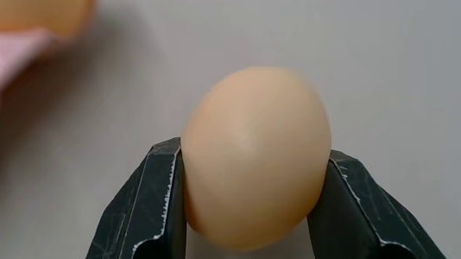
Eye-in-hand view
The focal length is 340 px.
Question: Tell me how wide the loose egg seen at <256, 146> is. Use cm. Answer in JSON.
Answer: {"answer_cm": 3.4}

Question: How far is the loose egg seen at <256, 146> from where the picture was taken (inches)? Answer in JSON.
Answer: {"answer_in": 2.9}

